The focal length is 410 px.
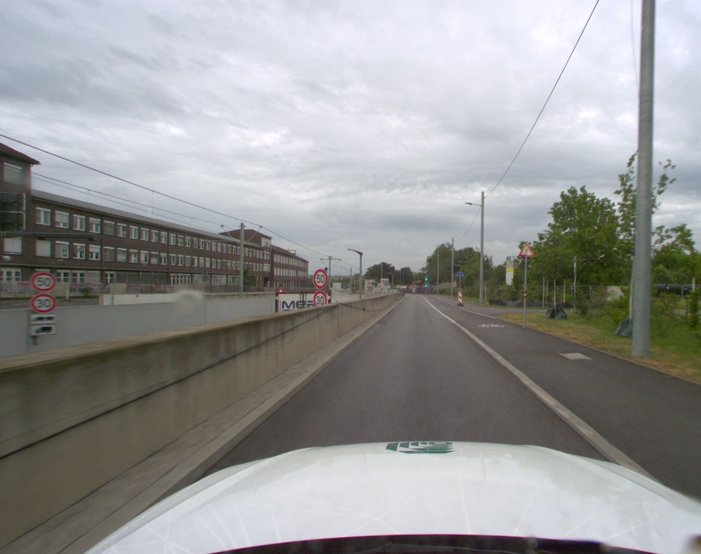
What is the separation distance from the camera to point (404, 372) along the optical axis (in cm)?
728

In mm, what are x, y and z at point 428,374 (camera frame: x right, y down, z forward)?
(1428, 1721, 7124)

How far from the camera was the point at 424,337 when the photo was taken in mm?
12574

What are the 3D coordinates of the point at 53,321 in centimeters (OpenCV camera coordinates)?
(-894, 137, 1412)

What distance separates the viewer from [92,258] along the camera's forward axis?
64044 mm

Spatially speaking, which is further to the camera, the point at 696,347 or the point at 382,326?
the point at 382,326

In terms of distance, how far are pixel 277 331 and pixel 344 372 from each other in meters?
1.53

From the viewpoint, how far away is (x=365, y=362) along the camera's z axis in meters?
8.57

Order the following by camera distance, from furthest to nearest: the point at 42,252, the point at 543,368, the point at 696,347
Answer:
the point at 42,252 > the point at 696,347 > the point at 543,368

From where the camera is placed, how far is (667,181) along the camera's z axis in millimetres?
10986

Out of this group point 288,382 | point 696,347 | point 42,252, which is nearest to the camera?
point 288,382

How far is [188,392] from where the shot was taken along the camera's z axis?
432cm

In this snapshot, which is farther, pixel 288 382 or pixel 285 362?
pixel 285 362

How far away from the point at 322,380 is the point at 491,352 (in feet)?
13.6

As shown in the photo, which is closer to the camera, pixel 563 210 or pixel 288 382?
pixel 288 382

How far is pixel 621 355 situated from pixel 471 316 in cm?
1374

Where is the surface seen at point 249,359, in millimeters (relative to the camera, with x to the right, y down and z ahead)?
(-1331, 1122, 5834)

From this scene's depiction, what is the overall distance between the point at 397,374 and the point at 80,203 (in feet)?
238

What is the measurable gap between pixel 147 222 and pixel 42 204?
1883 centimetres

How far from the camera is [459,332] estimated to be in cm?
1371

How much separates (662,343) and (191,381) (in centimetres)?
1098

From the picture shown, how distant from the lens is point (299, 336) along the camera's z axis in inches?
321

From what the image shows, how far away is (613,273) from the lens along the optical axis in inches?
2088
